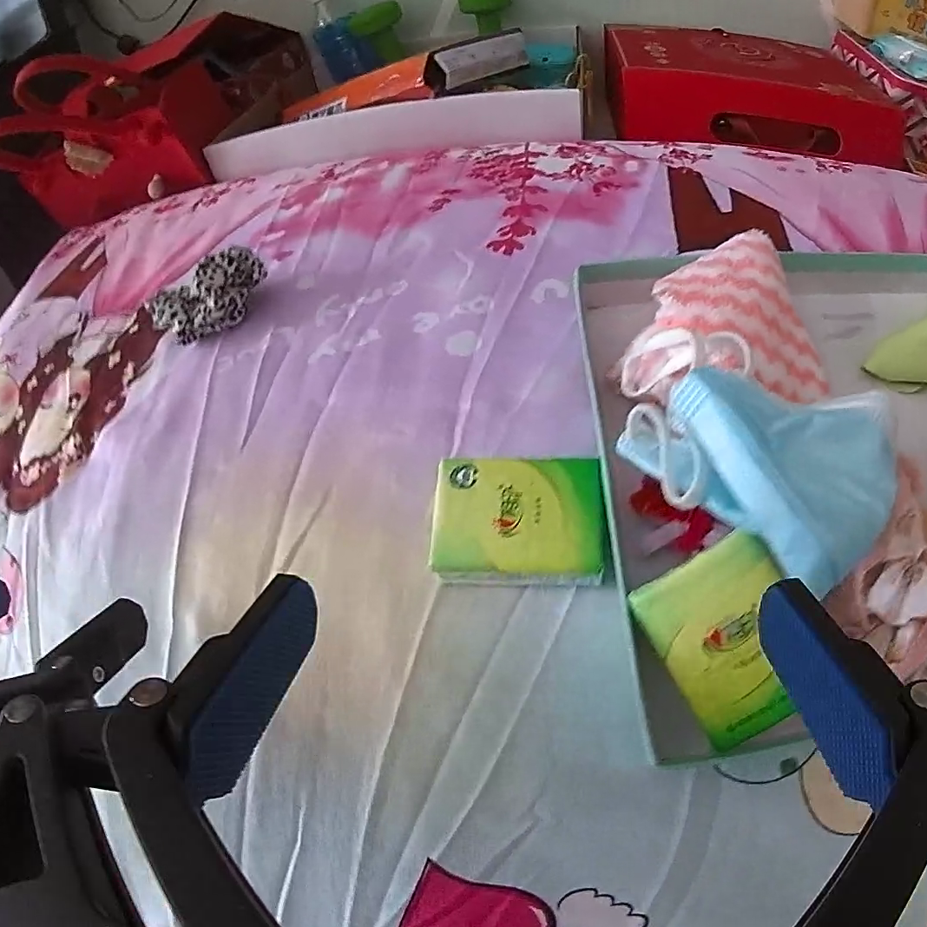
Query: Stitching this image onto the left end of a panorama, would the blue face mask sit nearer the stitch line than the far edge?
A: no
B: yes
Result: B
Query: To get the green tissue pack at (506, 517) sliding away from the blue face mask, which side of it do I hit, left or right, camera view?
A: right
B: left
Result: A
